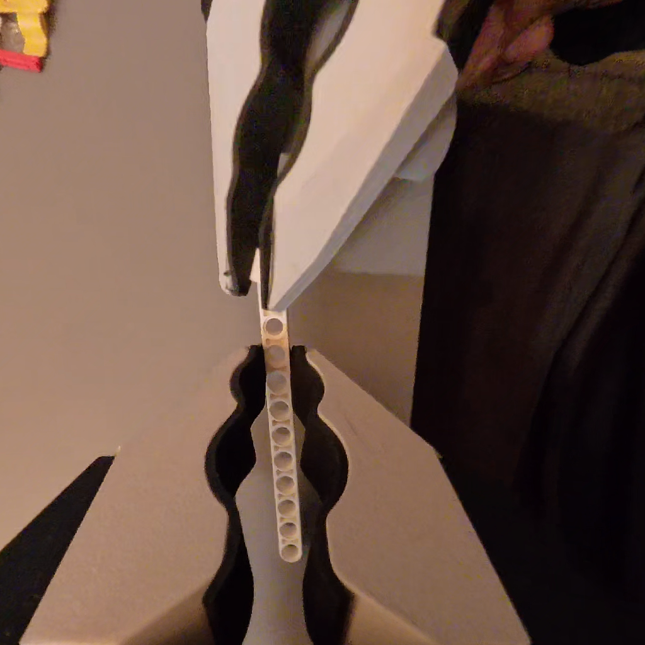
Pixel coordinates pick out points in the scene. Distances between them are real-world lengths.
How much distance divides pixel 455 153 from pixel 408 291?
0.149 meters

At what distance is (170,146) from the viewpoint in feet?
0.648

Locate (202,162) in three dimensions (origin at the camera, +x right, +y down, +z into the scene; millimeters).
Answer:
(-44, -56, 197)

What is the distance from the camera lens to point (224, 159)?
0.427 feet

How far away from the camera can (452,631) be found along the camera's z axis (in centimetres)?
6.1

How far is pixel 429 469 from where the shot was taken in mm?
92

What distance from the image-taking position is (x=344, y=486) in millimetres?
86

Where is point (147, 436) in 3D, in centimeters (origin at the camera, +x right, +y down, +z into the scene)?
(-3.5, 2.4, 9.8)

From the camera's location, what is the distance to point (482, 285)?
0.917 ft

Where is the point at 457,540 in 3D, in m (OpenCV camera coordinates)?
(0.021, 0.034, 0.076)

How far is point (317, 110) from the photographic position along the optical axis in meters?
0.117

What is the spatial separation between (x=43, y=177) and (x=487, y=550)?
0.630 ft

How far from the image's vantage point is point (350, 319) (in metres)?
0.184

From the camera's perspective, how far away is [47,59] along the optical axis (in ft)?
0.667
